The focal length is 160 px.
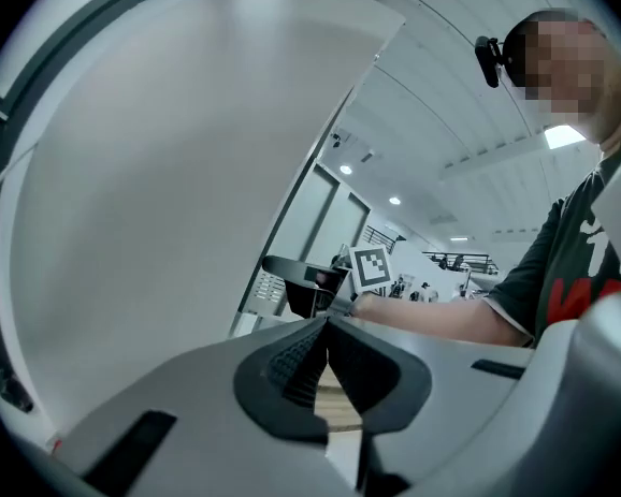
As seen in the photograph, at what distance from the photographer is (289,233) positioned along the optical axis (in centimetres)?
40.3

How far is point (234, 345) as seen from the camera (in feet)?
0.232

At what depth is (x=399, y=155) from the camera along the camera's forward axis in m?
1.664

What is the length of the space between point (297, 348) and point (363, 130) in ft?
6.814

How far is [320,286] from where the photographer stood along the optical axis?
0.225 metres

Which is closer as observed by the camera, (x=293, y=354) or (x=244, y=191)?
(x=293, y=354)

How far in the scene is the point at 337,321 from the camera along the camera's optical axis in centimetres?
9.9

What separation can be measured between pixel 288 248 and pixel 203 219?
317 mm

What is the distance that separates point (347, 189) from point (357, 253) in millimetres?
303

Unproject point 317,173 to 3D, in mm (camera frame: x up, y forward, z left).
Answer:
(206, 417, -18)

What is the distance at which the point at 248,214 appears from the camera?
100mm

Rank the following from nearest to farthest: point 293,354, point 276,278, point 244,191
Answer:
1. point 293,354
2. point 244,191
3. point 276,278

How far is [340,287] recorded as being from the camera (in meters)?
0.211

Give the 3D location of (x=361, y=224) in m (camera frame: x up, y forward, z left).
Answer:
(0.079, 0.519, -0.169)

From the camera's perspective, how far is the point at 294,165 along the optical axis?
0.364 ft

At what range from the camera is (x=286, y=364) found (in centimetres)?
6.9

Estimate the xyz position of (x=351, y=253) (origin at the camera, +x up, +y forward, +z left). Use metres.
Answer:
(-0.008, 0.221, -0.058)

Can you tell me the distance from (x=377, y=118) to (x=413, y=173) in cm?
84.2

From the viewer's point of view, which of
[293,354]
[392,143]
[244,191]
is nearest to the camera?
[293,354]

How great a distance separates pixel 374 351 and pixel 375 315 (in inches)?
7.13

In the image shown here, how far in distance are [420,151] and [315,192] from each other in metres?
2.121

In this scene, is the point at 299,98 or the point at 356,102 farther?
the point at 356,102

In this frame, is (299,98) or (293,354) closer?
(293,354)
